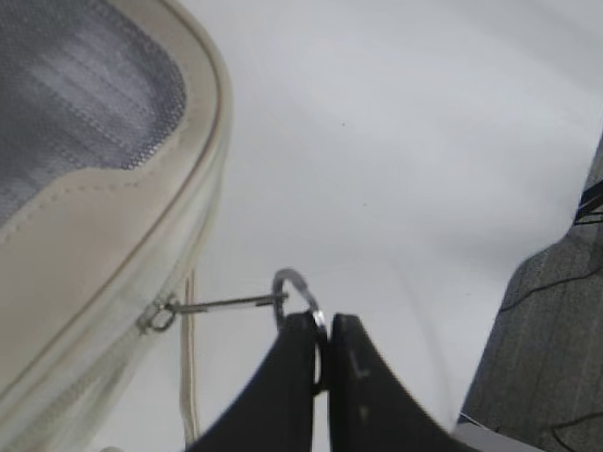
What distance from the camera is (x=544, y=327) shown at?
3.850 ft

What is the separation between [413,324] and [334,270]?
0.157 ft

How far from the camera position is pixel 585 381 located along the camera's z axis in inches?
44.93

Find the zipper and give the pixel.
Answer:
[160,315]

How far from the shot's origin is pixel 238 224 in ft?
0.886

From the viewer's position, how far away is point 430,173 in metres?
0.315

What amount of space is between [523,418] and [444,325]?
947 mm

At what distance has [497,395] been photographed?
42.78 inches

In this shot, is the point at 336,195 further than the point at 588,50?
No

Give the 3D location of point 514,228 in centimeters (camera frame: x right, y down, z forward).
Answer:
(12.4, 0.1, 31.2)

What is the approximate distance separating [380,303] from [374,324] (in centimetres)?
1.1

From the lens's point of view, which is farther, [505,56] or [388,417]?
[505,56]

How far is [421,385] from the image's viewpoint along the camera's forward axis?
257 mm

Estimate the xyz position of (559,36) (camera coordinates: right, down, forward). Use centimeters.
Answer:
(19.5, -14.4, 40.2)

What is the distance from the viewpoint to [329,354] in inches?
4.08

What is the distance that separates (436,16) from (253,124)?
172mm

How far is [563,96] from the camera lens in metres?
0.374

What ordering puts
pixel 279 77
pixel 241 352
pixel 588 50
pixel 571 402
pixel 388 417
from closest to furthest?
pixel 388 417 → pixel 241 352 → pixel 279 77 → pixel 588 50 → pixel 571 402
